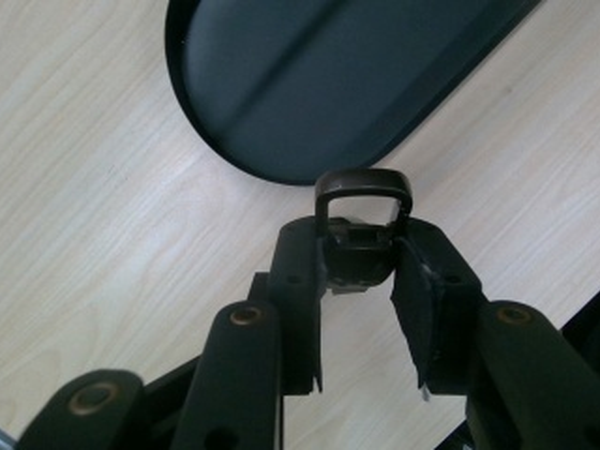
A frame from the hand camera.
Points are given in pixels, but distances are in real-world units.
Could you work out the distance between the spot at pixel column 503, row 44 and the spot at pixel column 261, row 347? Around 268 millimeters, point to point.
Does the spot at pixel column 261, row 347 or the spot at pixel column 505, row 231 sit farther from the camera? It would be the spot at pixel column 505, row 231.
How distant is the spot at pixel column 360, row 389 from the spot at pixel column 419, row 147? It's about 174 millimeters.
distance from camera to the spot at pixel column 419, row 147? Depth: 262 millimeters.
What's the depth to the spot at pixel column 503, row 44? The depth is 252 millimeters.
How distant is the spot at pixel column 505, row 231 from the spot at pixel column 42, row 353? That's roughly 327 millimeters.
